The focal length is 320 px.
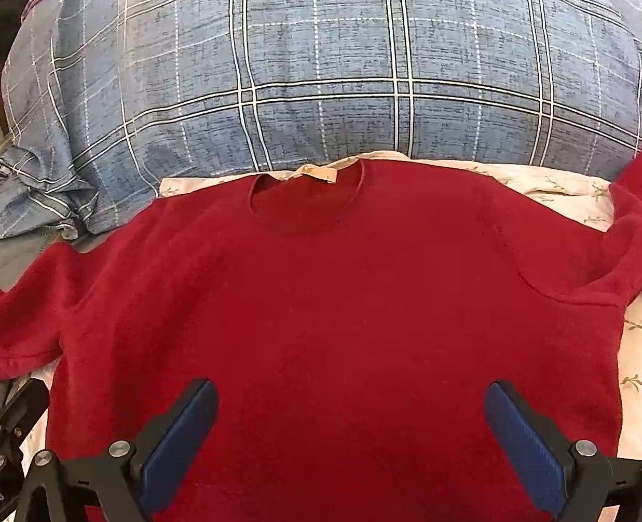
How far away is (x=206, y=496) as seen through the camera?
0.11 metres

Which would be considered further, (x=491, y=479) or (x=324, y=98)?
(x=324, y=98)

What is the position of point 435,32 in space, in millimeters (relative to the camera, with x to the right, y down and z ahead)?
(105, -228, 240)

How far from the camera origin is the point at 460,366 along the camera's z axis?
0.13 m

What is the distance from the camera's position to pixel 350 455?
114 mm

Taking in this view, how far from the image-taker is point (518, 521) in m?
0.07

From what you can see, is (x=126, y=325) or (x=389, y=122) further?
(x=389, y=122)

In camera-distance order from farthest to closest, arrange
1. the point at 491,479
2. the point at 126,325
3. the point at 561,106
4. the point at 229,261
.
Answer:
1. the point at 561,106
2. the point at 229,261
3. the point at 126,325
4. the point at 491,479

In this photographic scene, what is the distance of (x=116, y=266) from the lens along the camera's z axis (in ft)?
0.70

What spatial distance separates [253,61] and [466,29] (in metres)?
0.21

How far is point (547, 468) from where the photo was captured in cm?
5.3

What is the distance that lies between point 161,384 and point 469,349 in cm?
16.2

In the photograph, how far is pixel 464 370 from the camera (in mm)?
130

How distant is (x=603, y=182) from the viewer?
0.25 m

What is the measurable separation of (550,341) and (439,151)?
0.764 ft

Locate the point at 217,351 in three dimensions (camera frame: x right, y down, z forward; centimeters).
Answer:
(-5.6, 4.8, 16.0)

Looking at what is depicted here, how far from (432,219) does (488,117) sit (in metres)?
0.16

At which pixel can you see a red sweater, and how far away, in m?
(343, 306), 0.170 m

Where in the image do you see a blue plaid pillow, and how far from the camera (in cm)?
(343,77), 26.9 cm
